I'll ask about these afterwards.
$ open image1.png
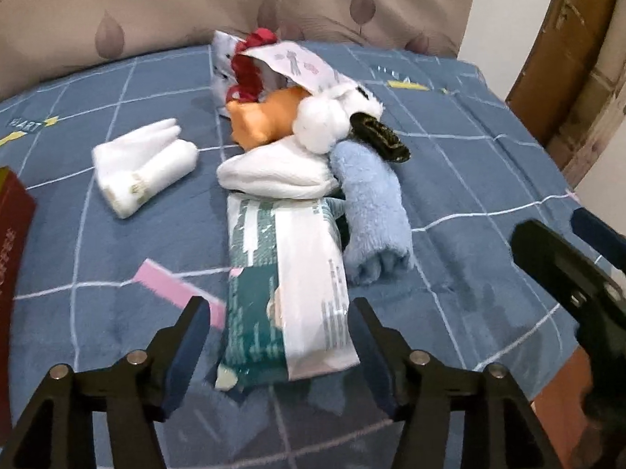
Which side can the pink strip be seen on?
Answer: left
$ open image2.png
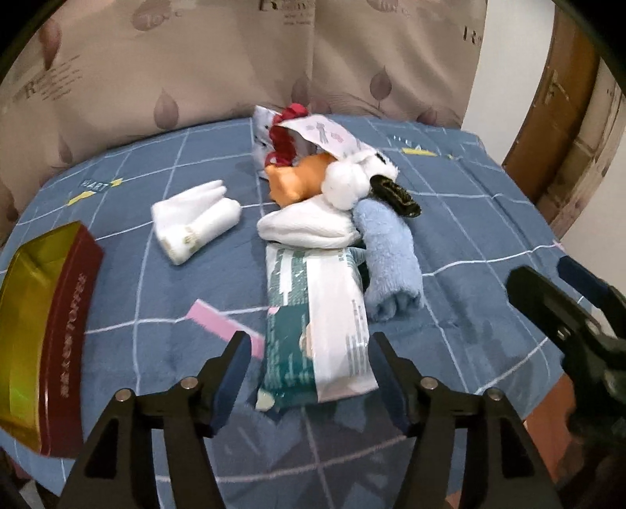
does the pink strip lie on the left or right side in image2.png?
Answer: left
